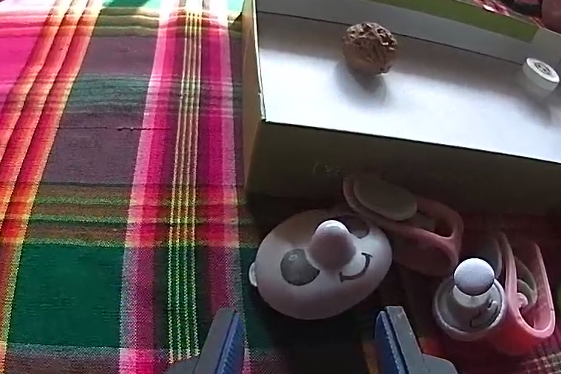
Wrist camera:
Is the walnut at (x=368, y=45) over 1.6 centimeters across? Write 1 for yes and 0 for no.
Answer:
1
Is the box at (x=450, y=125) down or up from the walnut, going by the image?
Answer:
Down.
